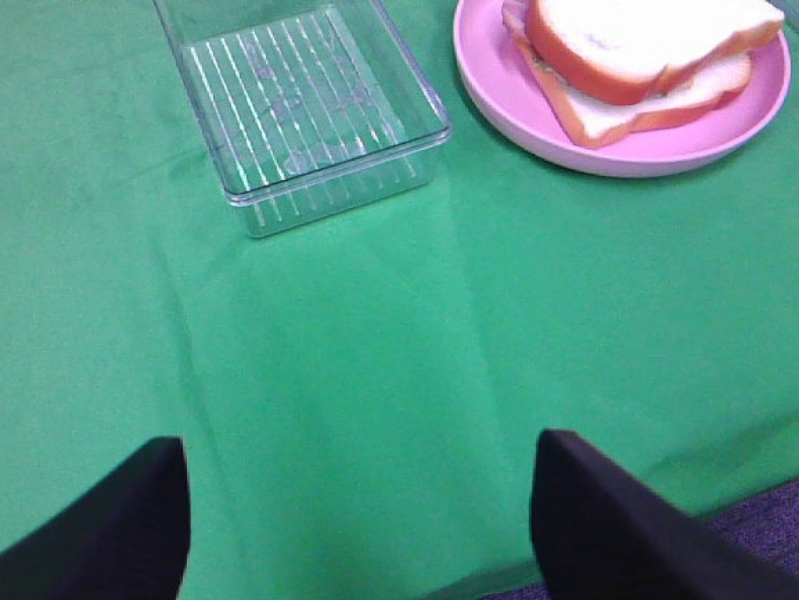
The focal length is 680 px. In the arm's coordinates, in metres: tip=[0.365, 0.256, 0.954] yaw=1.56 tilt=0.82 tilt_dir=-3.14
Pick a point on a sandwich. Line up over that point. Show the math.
Sandwich: pixel (644, 57)
Spot straight below the gripper: (352, 582)
Gap right in the picture ≈ 0.170 m
Gap up in the picture ≈ 0.287 m
Picture right, in the arm's axes = (cos(yaw), sin(yaw)) = (cos(1.56), sin(1.56)) = (0.011, 1.000)
Picture up, in the arm's axes = (-sin(yaw), cos(yaw)) = (-1.000, 0.011)
Move = gap right × picture right + gap up × picture up = 0.170 × (0.011, 1.000) + 0.287 × (-1.000, 0.011) = (-0.285, 0.173) m
Goal = tip + move = (0.365, 0.256) + (-0.285, 0.173) = (0.080, 0.429) m
Distance to move = √((-0.285)² + 0.173²) = 0.333 m
Lined up to begin with (within 0.02 m)? 0.333 ≥ 0.02, so no
